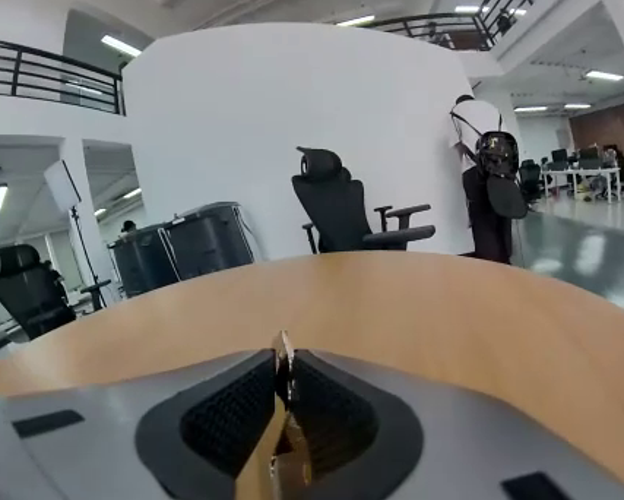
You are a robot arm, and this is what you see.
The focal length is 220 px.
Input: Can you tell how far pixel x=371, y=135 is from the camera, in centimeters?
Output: Its depth is about 190.1 centimeters.
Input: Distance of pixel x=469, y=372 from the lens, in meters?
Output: Roughly 0.166 meters from the viewpoint.
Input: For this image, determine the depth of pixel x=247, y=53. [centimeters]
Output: Roughly 178.8 centimeters from the viewpoint.
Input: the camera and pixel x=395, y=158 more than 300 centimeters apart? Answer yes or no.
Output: no
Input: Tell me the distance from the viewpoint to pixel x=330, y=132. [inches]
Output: That's 76.1 inches.
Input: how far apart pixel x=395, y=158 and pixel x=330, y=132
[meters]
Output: Roughly 0.649 meters in a straight line.
